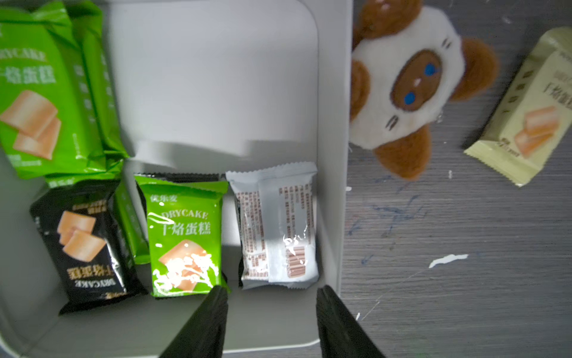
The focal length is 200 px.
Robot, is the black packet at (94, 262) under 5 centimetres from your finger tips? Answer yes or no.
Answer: no
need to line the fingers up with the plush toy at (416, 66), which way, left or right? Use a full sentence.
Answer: The side of the gripper that the plush toy at (416, 66) is on is the right.
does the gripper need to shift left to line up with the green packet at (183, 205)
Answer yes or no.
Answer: yes
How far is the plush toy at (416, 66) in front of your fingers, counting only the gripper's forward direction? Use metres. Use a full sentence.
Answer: Measured along the approach axis, the fingertips are short of the plush toy at (416, 66) by 0.051 metres.
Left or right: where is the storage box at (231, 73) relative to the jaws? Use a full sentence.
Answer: Compared with the jaws, the storage box at (231, 73) is off to the left.
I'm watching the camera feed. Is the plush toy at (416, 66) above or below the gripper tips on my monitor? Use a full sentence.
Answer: In the frame, the plush toy at (416, 66) is above the gripper tips.
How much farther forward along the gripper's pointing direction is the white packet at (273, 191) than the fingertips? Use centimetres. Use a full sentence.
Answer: The white packet at (273, 191) lies ahead of the gripper tips, along the gripper axis, by 4.2 centimetres.
